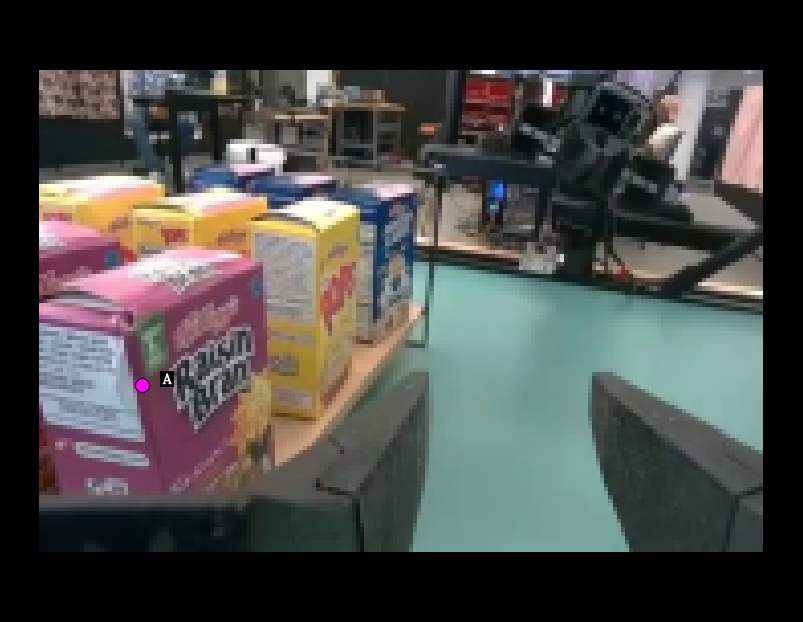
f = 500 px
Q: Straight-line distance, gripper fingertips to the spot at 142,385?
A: 122 mm from the fingertips.
